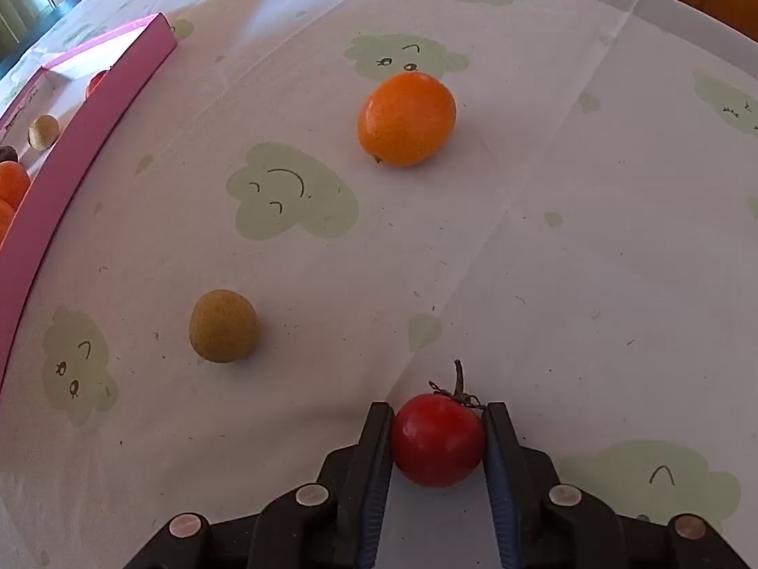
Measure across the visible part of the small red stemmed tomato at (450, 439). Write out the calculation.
Actual span ≈ 2.6 cm
Edge pixels: (414, 396), (474, 467)
Span in pixels = √((474 − 414)² + (467 − 396)²) = 93 px
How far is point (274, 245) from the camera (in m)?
0.152
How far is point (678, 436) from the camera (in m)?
0.118
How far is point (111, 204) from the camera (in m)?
0.166
